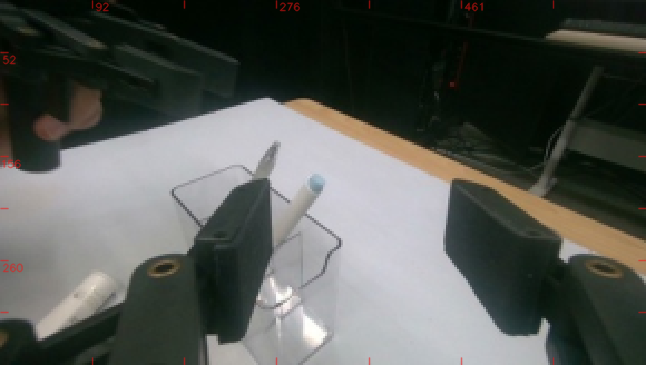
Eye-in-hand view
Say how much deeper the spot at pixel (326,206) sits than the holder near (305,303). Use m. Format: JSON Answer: {"estimate_m": 0.201}
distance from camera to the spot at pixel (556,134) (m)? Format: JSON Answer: {"estimate_m": 1.576}
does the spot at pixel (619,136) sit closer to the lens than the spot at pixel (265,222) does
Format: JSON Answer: {"estimate": false}
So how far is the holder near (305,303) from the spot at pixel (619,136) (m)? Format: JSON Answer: {"estimate_m": 1.720}
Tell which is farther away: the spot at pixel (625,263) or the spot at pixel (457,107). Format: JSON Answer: {"estimate": "spot at pixel (457,107)"}
